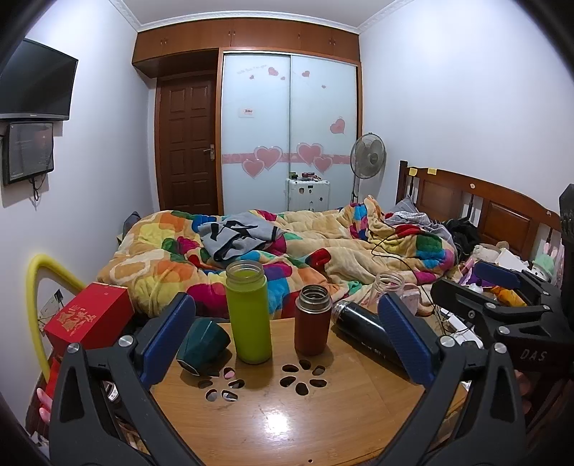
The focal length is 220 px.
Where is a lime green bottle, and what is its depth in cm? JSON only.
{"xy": [248, 311], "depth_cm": 29.9}
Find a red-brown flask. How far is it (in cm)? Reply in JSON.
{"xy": [313, 320], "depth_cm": 32.7}
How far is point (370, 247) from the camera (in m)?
0.963
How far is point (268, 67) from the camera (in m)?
1.833
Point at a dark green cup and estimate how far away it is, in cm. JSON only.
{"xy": [203, 345], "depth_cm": 30.1}
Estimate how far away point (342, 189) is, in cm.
244.8
